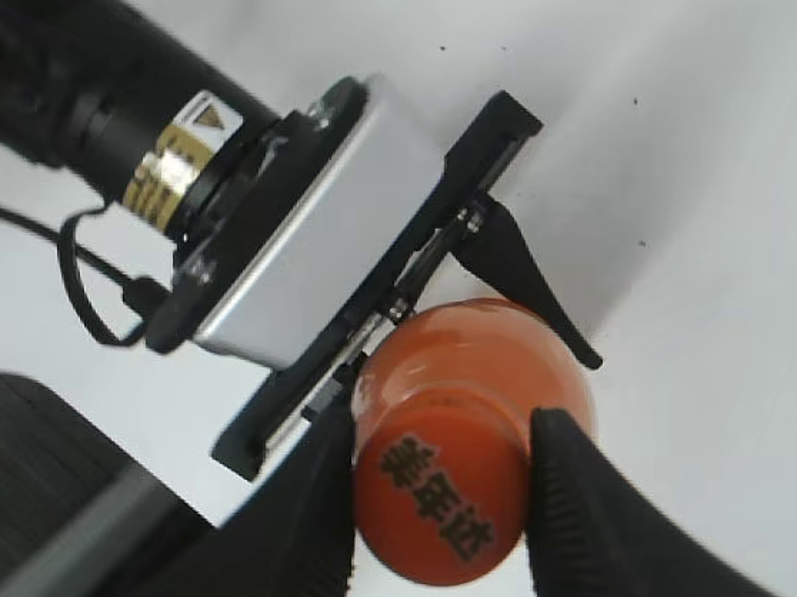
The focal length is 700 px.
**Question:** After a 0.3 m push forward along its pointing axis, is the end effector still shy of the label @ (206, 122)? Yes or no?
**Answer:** no

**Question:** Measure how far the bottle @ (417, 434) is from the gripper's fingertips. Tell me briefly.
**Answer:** About 0.014 m straight-line.

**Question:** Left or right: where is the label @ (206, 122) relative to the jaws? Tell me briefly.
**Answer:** Should be left.

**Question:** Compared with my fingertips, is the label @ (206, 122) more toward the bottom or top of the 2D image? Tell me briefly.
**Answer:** The label @ (206, 122) is closer to the top edge than the fingertips.

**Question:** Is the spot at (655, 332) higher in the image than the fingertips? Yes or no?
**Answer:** Yes.

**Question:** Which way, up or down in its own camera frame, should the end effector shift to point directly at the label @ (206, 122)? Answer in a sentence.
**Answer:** It has to go up to point at the label @ (206, 122).

